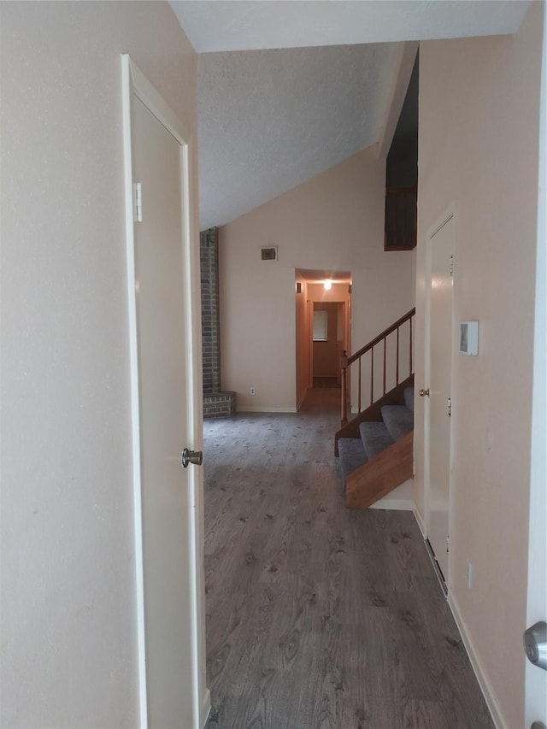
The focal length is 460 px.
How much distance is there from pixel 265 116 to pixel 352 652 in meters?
4.45

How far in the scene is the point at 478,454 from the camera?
74.1 inches

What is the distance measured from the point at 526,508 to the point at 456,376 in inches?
36.2

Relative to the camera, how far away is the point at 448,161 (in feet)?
7.95

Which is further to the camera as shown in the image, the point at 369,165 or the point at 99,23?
the point at 369,165

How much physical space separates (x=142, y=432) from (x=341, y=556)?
222cm

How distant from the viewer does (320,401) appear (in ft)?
28.6

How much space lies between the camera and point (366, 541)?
3123 mm

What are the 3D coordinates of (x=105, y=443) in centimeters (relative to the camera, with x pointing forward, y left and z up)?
(93, 34, -16)

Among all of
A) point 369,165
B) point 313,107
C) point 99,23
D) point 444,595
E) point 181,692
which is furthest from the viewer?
point 369,165

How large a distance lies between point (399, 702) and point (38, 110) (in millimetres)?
2161

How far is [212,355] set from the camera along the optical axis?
753 centimetres

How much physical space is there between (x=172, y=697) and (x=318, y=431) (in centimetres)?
510

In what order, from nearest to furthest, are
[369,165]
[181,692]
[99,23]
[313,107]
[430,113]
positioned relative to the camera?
[99,23]
[181,692]
[430,113]
[313,107]
[369,165]

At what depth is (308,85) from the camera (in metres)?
4.38

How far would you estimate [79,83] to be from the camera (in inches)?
32.3

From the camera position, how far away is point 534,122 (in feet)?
4.33

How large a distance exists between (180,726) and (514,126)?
2.15 metres

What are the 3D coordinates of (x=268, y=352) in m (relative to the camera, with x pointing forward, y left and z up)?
(7.68, 0.08, 0.20)

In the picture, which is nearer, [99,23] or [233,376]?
[99,23]

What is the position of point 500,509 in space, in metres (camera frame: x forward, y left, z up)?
(1.62, -0.80, -0.51)

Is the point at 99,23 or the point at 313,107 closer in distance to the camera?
the point at 99,23

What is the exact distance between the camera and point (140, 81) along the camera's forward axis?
3.55 feet
